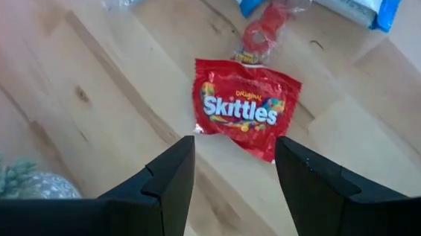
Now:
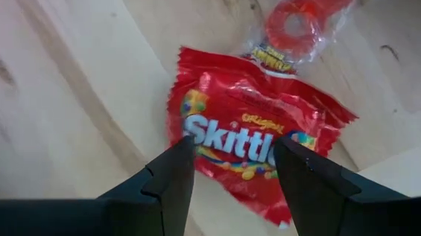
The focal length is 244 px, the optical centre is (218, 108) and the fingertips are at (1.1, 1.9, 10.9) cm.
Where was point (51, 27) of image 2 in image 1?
[111, 61]
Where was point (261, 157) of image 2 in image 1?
[251, 116]
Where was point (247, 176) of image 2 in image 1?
[244, 129]
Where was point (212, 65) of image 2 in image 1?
[214, 67]
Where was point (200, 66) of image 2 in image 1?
[207, 68]
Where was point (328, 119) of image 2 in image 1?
[288, 88]
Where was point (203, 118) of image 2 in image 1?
[213, 97]
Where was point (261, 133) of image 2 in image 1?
[249, 101]
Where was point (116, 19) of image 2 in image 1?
[153, 51]
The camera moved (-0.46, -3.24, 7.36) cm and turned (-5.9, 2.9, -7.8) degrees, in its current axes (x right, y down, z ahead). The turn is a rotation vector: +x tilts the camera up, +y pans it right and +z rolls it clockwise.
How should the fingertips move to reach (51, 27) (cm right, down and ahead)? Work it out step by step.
In image 1: (111, 61)
Lens distortion: small
Corrected for the turn = (111, 61) rotated by (5.9, -2.9, 7.8) degrees = (102, 17)
Parallax in x = 102 - 51 = 51 px
Pixels from centre = 102 - 218 = -116 px
Depth = (focal length * move right - pixels from centre * move ahead) / parallax = (244 * (-0.46) - (-116) * 7.36) / 51 = (-112.24 - (-853.76)) / 51 = 741.52 / 51 = 14.5 cm
Right of the camera = (x - centre x) * depth / focal length = (51 - 218) * 14.5 / 244 = -9.9 cm
Down from the camera = (y - centre y) * depth / focal length = (27 - 108) * 14.5 / 244 = -4.8 cm
Offset = (right, down, depth) - fingertips = (-9.9, -4.8, 14.5) - (1.1, 1.9, 10.9) = (-11.0, -6.7, 3.6) cm
Between the fingers? no
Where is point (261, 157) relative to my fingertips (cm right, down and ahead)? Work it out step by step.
In image 1: (251, 116)
Lens distortion: small
Corrected for the turn = (251, 116) rotated by (5.9, -2.9, 7.8) degrees = (239, 94)
Parallax in y = 94 - 157 = -63 px
Pixels from centre = 94 - 108 = -14 px
Depth = (focal length * move down - pixels from centre * move ahead) / parallax = (244 * (-3.24) - (-14) * 7.36) / (-63) = (-790.56 - (-103.04)) / (-63) = -687.52 / (-63) = 10.9 cm
Right of the camera = (x - centre x) * depth / focal length = (261 - 218) * 10.9 / 244 = 1.9 cm
Down from the camera = (y - centre y) * depth / focal length = (157 - 108) * 10.9 / 244 = 2.2 cm
Offset = (right, down, depth) - fingertips = (1.9, 2.2, 10.9) - (1.1, 1.9, 10.9) = (0.8, 0.3, 0.0) cm
Between the fingers? yes
